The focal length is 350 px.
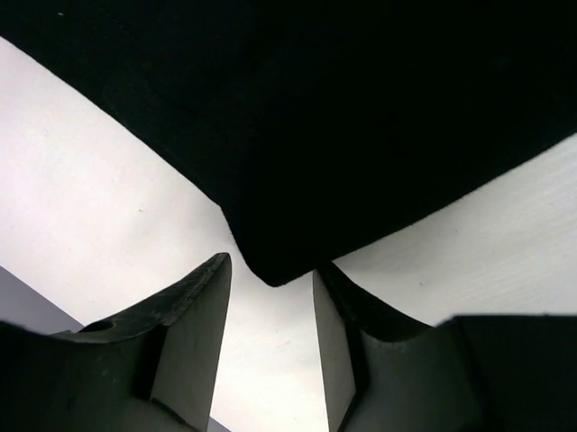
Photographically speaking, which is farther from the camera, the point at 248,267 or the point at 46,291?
the point at 46,291

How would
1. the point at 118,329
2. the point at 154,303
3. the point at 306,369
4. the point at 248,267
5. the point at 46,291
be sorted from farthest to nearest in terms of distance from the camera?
1. the point at 46,291
2. the point at 306,369
3. the point at 248,267
4. the point at 154,303
5. the point at 118,329

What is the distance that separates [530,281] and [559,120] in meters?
0.060

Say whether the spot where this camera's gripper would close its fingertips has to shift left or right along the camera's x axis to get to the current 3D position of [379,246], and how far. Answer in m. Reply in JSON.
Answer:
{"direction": "right", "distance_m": 0.042}

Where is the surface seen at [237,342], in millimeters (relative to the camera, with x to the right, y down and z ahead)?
(-27, 70, 204)

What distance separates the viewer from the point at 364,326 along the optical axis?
0.074 meters

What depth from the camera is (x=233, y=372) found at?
0.227m

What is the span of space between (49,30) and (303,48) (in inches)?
3.56

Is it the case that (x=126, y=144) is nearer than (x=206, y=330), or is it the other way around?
(x=206, y=330)

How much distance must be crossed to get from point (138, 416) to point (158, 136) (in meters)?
0.099

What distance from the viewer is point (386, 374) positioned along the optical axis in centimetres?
5.3

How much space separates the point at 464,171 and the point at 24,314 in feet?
1.055

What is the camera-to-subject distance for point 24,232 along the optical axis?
20.2 cm

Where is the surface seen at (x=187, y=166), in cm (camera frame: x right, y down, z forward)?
(-3.8, -2.2, 13.8)

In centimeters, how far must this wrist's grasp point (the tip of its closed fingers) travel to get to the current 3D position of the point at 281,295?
2.7

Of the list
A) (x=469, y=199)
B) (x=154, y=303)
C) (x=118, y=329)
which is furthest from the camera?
(x=469, y=199)

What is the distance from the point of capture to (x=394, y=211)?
122mm

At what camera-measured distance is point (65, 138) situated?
14.9 cm

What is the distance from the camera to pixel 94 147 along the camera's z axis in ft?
0.484

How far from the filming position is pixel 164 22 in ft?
0.352

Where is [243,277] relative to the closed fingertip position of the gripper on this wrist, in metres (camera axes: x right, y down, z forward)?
(-0.014, 0.010, 0.019)

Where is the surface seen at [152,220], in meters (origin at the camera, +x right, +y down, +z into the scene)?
(-0.061, -0.001, 0.164)

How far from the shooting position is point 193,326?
0.098 m

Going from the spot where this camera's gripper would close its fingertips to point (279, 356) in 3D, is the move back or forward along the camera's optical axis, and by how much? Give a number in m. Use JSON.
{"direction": "forward", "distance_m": 0.051}

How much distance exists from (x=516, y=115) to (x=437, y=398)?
3.34 inches

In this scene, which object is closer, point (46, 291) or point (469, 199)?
point (469, 199)
